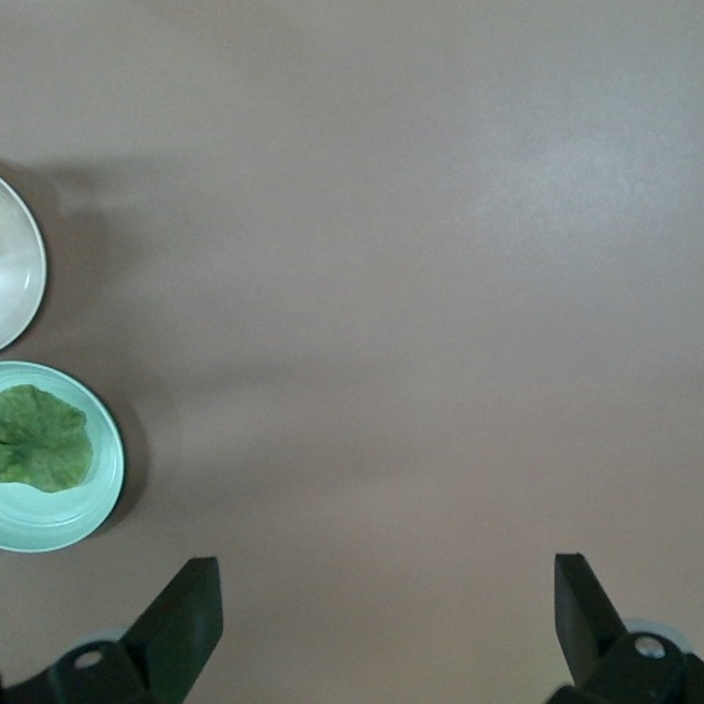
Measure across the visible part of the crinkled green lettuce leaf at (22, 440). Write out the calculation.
Physical size ≈ 10.1 cm
Edge pixels: (15, 481), (33, 386)
Apparent size = √((33 - 15)² + (481 - 386)²) = 97 px
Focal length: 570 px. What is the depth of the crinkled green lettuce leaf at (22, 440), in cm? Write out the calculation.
Distance from the camera = focal length × physical size / apparent size = 570 × 10.1 / 97 = 59.4 cm
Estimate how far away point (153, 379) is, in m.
0.57
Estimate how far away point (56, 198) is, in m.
0.54
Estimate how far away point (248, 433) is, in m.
0.58
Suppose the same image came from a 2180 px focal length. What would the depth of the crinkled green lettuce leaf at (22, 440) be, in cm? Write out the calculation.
Distance from the camera = focal length × physical size / apparent size = 2180 × 10.1 / 97 = 227.0 cm
